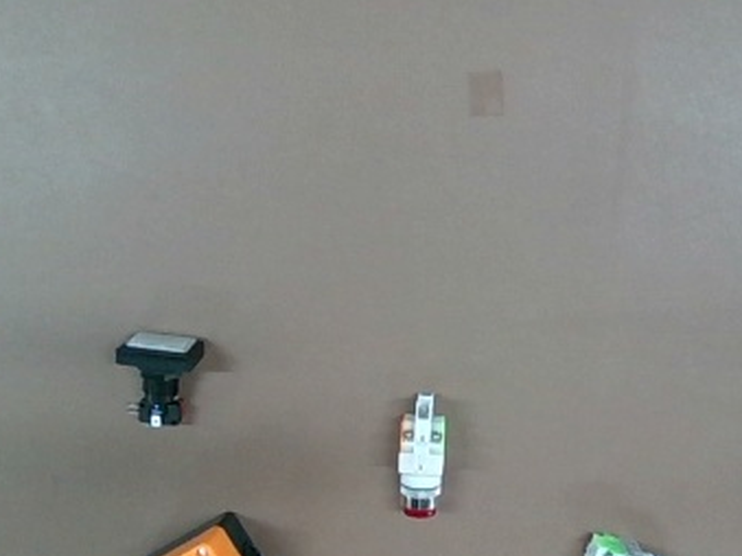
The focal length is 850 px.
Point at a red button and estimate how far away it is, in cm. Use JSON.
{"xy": [421, 460], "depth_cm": 56.5}
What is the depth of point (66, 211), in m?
0.578
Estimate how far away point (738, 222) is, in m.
0.586
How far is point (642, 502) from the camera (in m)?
0.611
